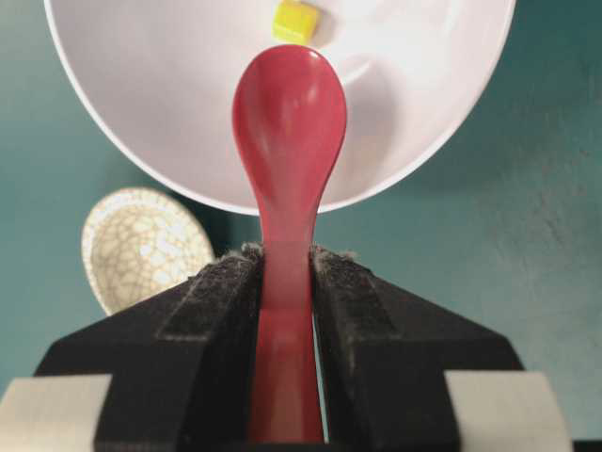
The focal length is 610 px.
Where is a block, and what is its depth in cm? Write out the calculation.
Location: (293, 21)
Edges: (274, 16), (315, 29)
Apparent size = √((315 - 274)² + (29 - 16)²) = 43 px
Physical size ≈ 1.6 cm
Distance = focal length × physical size / apparent size = 610 × 1.6 / 43 = 22.7 cm
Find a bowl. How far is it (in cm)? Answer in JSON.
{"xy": [142, 94], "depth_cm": 21.8}
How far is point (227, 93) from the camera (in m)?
0.237
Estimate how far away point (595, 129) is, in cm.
24.8
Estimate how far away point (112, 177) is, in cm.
29.4
